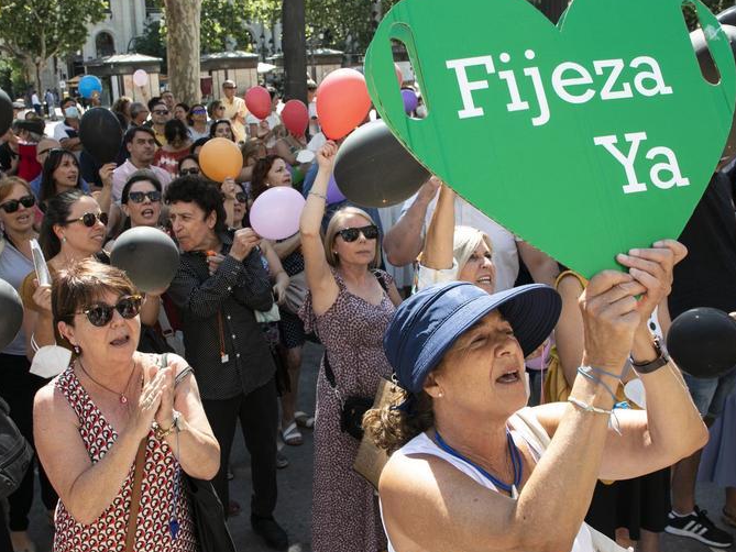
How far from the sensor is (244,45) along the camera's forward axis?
188ft

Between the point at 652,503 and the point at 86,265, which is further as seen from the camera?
the point at 652,503

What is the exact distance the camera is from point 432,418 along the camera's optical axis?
204cm

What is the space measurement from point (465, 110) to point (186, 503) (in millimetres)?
1656

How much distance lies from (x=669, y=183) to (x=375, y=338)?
2.50 m

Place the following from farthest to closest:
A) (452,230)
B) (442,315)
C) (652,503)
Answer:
1. (652,503)
2. (452,230)
3. (442,315)

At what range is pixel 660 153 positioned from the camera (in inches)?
65.7

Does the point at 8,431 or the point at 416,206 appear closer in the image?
the point at 8,431

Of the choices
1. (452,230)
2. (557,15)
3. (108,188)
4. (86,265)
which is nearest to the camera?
(86,265)

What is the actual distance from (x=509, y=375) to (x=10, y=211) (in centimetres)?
358

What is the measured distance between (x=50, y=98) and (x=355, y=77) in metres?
42.6

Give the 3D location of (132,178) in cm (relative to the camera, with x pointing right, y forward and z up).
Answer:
(-127, 499, 52)

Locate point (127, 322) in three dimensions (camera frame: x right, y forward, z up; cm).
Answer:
(-70, 268, -14)

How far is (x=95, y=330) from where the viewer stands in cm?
265

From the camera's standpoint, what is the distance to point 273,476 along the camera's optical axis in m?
4.72

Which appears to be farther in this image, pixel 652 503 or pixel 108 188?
pixel 108 188

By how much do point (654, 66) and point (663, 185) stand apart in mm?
232

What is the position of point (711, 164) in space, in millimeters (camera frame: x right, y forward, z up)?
(614, 1690, 200)

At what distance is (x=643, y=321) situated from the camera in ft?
5.33

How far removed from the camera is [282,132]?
10.8m

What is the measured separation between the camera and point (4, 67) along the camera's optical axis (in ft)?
185

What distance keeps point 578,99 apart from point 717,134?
0.28m

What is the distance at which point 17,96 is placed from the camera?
180 feet
